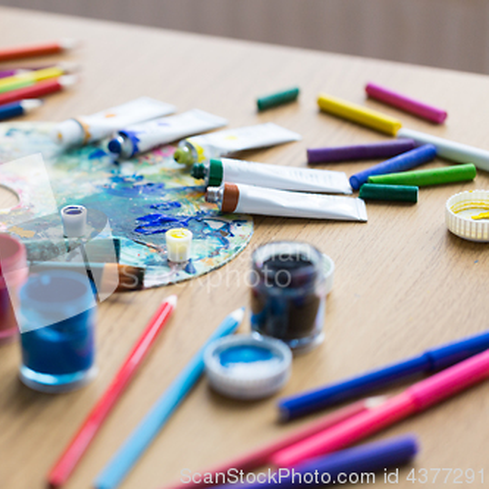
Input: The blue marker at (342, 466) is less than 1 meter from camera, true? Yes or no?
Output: Yes.
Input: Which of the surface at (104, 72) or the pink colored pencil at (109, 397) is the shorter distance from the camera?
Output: pink colored pencil at (109, 397)
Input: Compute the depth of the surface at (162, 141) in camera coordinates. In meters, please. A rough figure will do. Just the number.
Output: 0.72
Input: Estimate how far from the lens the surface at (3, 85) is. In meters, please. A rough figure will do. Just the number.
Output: 0.79
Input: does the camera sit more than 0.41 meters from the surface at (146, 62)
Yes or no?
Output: Yes.
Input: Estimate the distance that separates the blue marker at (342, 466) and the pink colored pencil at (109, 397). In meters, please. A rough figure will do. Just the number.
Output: 0.10
